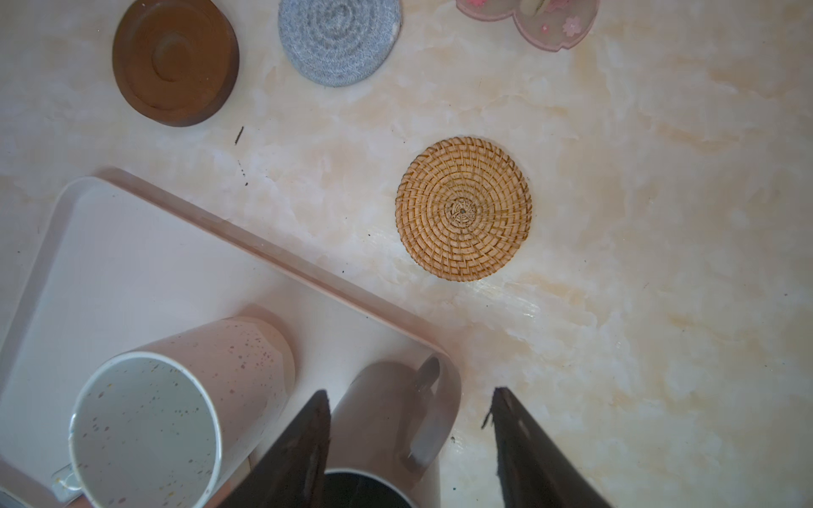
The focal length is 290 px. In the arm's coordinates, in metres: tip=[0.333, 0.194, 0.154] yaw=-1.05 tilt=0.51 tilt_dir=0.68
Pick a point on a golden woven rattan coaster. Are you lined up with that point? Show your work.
Golden woven rattan coaster: pixel (464, 196)
Where the gripper would land: (421, 313)
Offset right in the image ≈ 0.035 m
Offset up in the image ≈ 0.089 m
Image right, in the arm's axes = (cos(yaw), sin(yaw)) = (cos(-1.05), sin(-1.05)) = (0.498, -0.867)
Image up, in the arm's axes = (-sin(yaw), cos(yaw)) = (0.867, 0.498)
Move = offset right × image right + offset up × image up = 0.035 × (0.498, -0.867) + 0.089 × (0.867, 0.498) = (0.095, 0.014) m
Target = tip + move = (0.333, 0.194) + (0.095, 0.014) = (0.428, 0.208) m
Length of the move = √(0.095² + 0.014²) = 0.096 m
Lined up (within 0.02 m)? 0.096 ≥ 0.02, so no
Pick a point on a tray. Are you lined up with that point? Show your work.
Tray: pixel (136, 274)
Where the gripper would land: (421, 313)
Offset right in the image ≈ -0.253 m
Offset up in the image ≈ 0.030 m
Image right, in the arm's axes = (cos(yaw), sin(yaw)) = (cos(-1.05), sin(-1.05)) = (0.498, -0.867)
Image up, in the arm's axes = (-sin(yaw), cos(yaw)) = (0.867, 0.498)
Move = offset right × image right + offset up × image up = -0.253 × (0.498, -0.867) + 0.030 × (0.867, 0.498) = (-0.100, 0.234) m
Target = tip + move = (0.333, 0.194) + (-0.100, 0.234) = (0.233, 0.428) m
Length of the move = √((-0.100)² + 0.234²) = 0.254 m
Lined up (within 0.02 m)? 0.254 ≥ 0.02, so no
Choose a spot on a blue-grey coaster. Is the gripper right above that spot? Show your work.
Blue-grey coaster: pixel (337, 36)
Where the gripper would land: (421, 313)
Offset right in the image ≈ -0.068 m
Offset up in the image ≈ 0.214 m
Image right, in the arm's axes = (cos(yaw), sin(yaw)) = (cos(-1.05), sin(-1.05)) = (0.498, -0.867)
Image up, in the arm's axes = (-sin(yaw), cos(yaw)) = (0.867, 0.498)
Move = offset right × image right + offset up × image up = -0.068 × (0.498, -0.867) + 0.214 × (0.867, 0.498) = (0.152, 0.166) m
Target = tip + move = (0.333, 0.194) + (0.152, 0.166) = (0.485, 0.360) m
Length of the move = √(0.152² + 0.166²) = 0.225 m
Lined up (within 0.02 m)? 0.225 ≥ 0.02, so no
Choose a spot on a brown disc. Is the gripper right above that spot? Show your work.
Brown disc: pixel (176, 55)
Where the gripper would land: (421, 313)
Offset right in the image ≈ -0.212 m
Offset up in the image ≈ 0.208 m
Image right, in the arm's axes = (cos(yaw), sin(yaw)) = (cos(-1.05), sin(-1.05)) = (0.498, -0.867)
Image up, in the arm's axes = (-sin(yaw), cos(yaw)) = (0.867, 0.498)
Move = offset right × image right + offset up × image up = -0.212 × (0.498, -0.867) + 0.208 × (0.867, 0.498) = (0.075, 0.287) m
Target = tip + move = (0.333, 0.194) + (0.075, 0.287) = (0.408, 0.481) m
Length of the move = √(0.075² + 0.287²) = 0.297 m
Lined up (within 0.02 m)? 0.297 ≥ 0.02, so no
